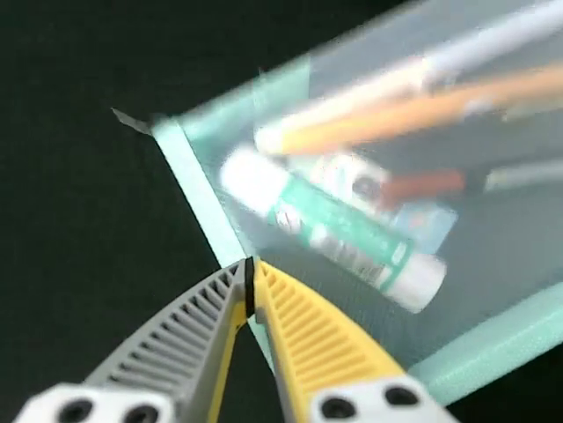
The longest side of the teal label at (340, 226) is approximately 5.2 centimetres.
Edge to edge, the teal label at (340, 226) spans 2.0 centimetres.
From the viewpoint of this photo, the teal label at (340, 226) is 14.8 centimetres away.
